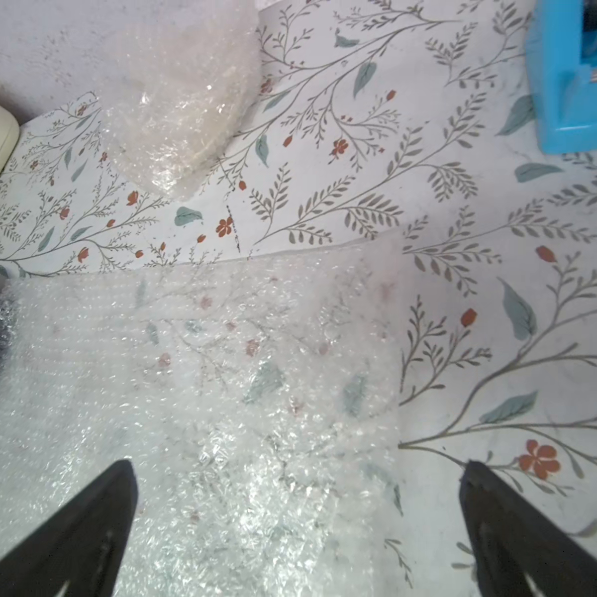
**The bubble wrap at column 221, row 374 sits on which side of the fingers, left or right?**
left

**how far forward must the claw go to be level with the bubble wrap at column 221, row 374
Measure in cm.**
12.5 cm

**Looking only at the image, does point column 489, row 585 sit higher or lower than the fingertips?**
lower

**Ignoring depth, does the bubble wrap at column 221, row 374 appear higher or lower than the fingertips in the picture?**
higher

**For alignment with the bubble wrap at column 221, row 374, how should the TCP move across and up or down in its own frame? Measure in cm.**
left by 5.7 cm and down by 6.7 cm

